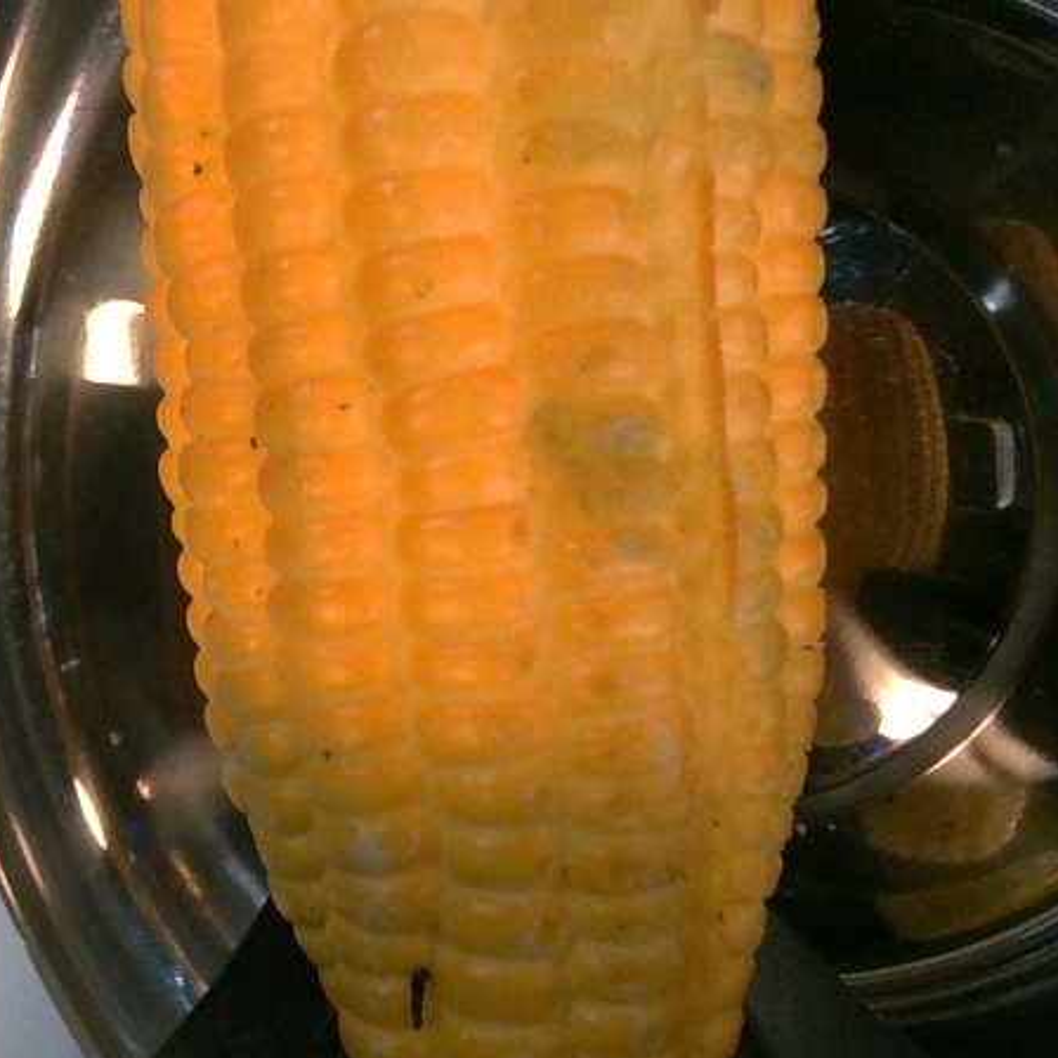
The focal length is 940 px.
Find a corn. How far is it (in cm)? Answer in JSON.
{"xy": [485, 265], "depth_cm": 5.6}
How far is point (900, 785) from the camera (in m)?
0.174
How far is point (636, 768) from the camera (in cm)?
5.9
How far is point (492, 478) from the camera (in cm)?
5.7
